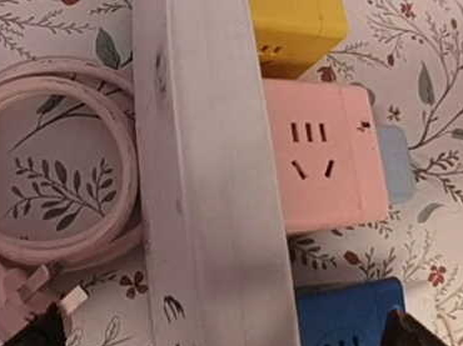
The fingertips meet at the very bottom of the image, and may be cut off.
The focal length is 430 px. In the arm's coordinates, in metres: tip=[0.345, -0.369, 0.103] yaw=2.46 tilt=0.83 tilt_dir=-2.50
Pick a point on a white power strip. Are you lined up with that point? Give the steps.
White power strip: pixel (217, 251)
Going straight down, the gripper lands at: (213, 333)
Offset right in the image ≈ 0.001 m
Offset up in the image ≈ 0.023 m
Image right, in the arm's axes = (cos(yaw), sin(yaw)) = (cos(2.46), sin(2.46)) = (-0.777, 0.630)
Image up, in the arm's axes = (-sin(yaw), cos(yaw)) = (-0.630, -0.777)
Move = offset right * image right + offset up * image up = 0.001 * (-0.777, 0.630) + 0.023 * (-0.630, -0.777) = (-0.015, -0.017) m
Target = tip + move = (0.345, -0.369) + (-0.015, -0.017) = (0.330, -0.386) m
Length of the move = sqrt((-0.015)^2 + (-0.017)^2) = 0.023 m
Lined up (within 0.02 m)? 0.023 >= 0.02, so no
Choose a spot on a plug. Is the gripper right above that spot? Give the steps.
Plug: pixel (299, 20)
Going straight down, the gripper lands at: (213, 333)
Offset right in the image ≈ 0.042 m
Offset up in the image ≈ 0.118 m
Image right, in the arm's axes = (cos(yaw), sin(yaw)) = (cos(2.46), sin(2.46)) = (-0.777, 0.630)
Image up, in the arm's axes = (-sin(yaw), cos(yaw)) = (-0.630, -0.777)
Move = offset right * image right + offset up * image up = 0.042 * (-0.777, 0.630) + 0.118 * (-0.630, -0.777) = (-0.107, -0.065) m
Target = tip + move = (0.345, -0.369) + (-0.107, -0.065) = (0.238, -0.434) m
Length of the move = sqrt((-0.107)^2 + (-0.065)^2) = 0.125 m
Lined up (within 0.02 m)? 0.125 >= 0.02, so no
